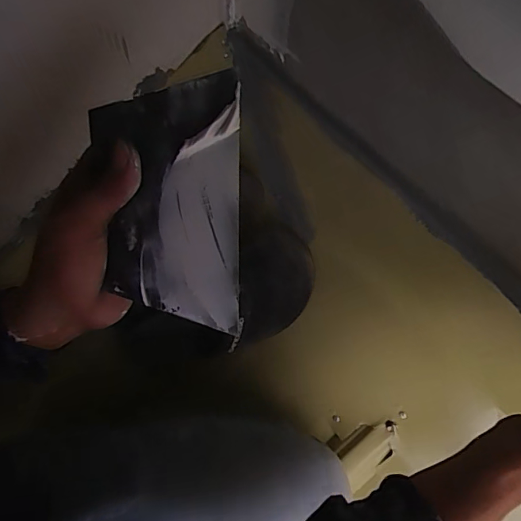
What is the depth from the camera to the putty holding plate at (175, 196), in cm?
26.9
